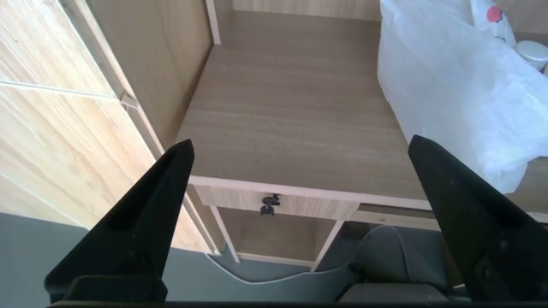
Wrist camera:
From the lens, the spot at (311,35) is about 64.5 centimetres away.
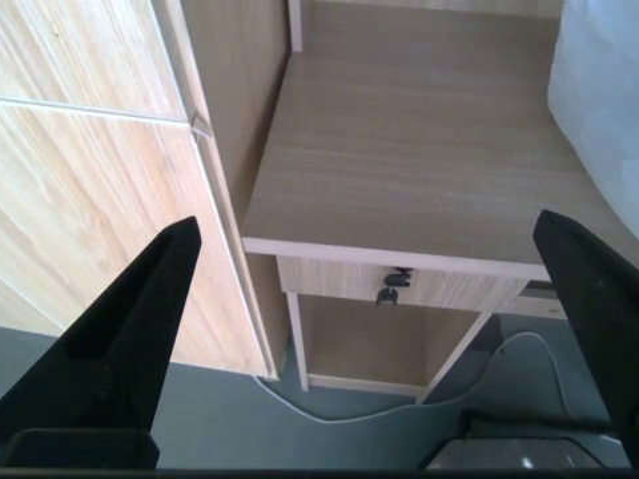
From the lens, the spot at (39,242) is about 62.5 centimetres away.
